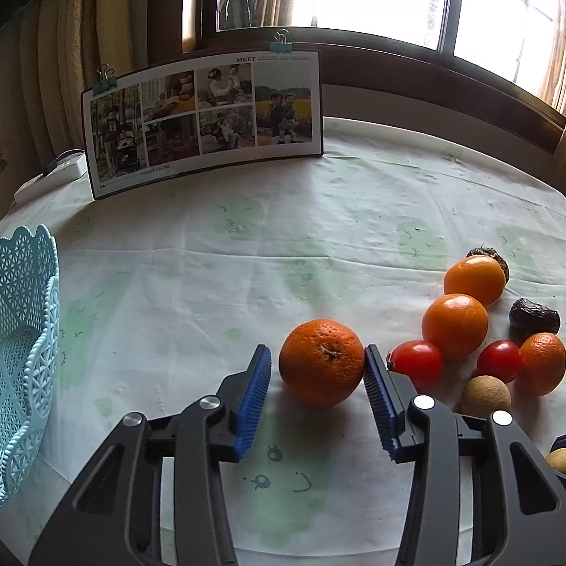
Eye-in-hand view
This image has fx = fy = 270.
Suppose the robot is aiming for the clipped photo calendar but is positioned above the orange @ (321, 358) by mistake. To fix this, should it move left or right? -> Left
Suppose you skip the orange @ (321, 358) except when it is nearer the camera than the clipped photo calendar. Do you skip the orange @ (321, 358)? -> No
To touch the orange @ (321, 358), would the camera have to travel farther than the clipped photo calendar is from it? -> No
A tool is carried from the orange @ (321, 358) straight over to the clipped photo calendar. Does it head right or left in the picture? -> Left
